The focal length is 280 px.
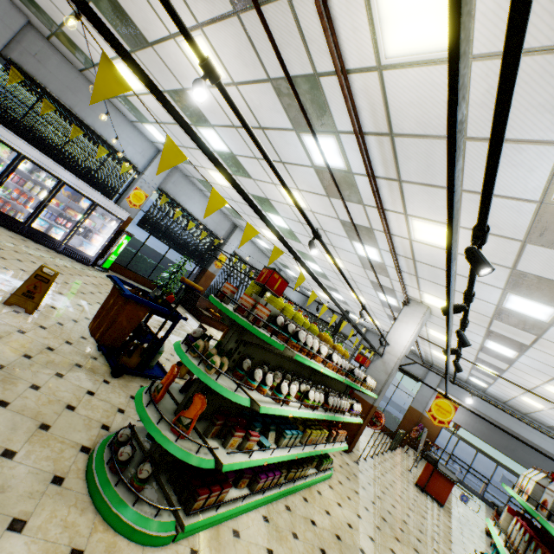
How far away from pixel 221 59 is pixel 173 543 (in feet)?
20.0

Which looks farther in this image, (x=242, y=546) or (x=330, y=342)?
(x=330, y=342)

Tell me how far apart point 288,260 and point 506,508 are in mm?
11708

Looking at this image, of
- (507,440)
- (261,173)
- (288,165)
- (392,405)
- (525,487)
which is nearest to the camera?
(525,487)

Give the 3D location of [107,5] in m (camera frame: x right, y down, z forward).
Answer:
(-2.98, -4.77, 4.87)

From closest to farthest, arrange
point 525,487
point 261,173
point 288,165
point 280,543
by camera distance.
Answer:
1. point 280,543
2. point 525,487
3. point 288,165
4. point 261,173

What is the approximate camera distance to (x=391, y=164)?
423cm

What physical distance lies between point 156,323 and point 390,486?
8105mm

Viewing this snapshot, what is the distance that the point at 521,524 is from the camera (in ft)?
10.8

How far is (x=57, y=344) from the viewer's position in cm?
411

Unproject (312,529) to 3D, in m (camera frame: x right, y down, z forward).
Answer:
(0.48, 3.43, 3.77)

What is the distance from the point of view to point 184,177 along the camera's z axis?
1191 centimetres

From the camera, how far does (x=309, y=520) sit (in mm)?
3914

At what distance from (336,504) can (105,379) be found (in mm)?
4388

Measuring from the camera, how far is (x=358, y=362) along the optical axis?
6379mm

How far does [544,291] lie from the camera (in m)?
4.73

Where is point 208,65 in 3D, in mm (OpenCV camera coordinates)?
(-499, -1534, 2008)

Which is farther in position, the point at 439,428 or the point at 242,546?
the point at 439,428

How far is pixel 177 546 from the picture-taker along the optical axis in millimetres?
2396

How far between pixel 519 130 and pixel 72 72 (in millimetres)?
11280

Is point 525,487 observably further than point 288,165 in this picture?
No

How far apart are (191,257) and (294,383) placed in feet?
37.1

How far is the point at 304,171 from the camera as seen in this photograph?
5902 mm
